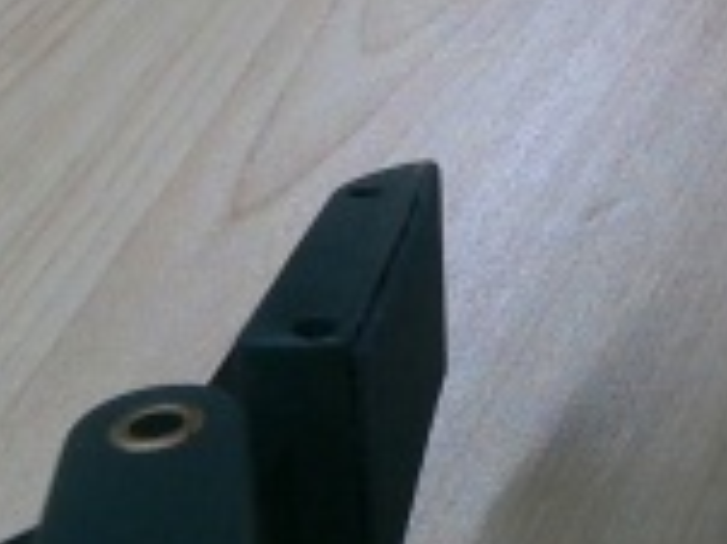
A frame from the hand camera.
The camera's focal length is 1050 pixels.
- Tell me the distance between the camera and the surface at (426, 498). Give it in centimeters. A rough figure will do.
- 12 centimeters
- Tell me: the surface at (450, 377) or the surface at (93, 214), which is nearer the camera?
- The surface at (450, 377)
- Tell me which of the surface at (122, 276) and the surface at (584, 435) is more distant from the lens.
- The surface at (122, 276)
